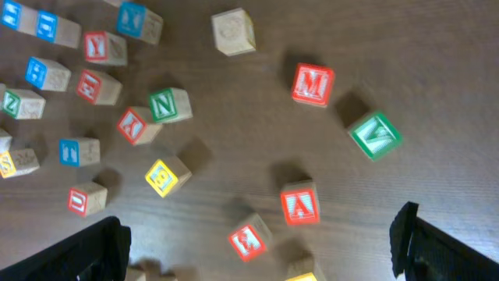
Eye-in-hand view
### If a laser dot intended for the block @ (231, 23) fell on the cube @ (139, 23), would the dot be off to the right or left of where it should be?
left

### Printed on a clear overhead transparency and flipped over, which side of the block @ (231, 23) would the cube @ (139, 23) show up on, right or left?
right

